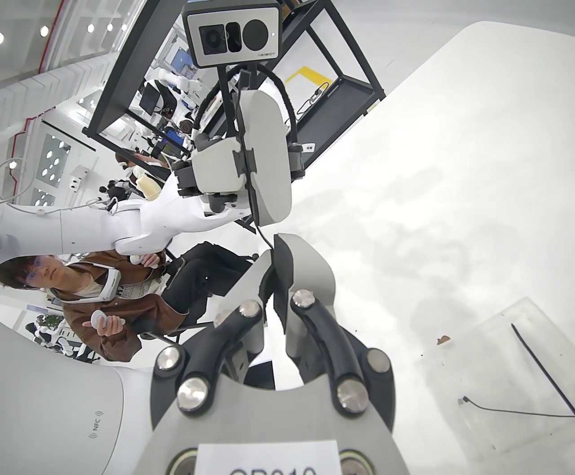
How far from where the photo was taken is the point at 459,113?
0.973 feet

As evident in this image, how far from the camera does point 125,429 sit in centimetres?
32.4

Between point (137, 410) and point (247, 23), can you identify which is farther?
point (137, 410)

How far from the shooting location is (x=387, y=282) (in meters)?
0.27

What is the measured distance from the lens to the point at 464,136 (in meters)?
0.28

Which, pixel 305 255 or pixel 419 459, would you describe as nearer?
pixel 305 255

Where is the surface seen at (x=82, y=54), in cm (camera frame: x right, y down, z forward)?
(-345.6, -325.5, 330.9)

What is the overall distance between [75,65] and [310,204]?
542.9cm

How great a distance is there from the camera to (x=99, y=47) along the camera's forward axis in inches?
138.70

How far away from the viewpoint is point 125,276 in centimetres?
90.3

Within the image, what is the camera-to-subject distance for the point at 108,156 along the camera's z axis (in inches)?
156.12

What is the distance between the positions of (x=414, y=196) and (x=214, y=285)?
846mm

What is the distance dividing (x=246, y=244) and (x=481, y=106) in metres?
1.46

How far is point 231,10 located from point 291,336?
0.639ft

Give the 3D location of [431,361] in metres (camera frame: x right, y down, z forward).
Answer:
(0.152, 0.122, 0.209)

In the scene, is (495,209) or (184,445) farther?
(495,209)

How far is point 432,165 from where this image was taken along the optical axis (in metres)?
0.29
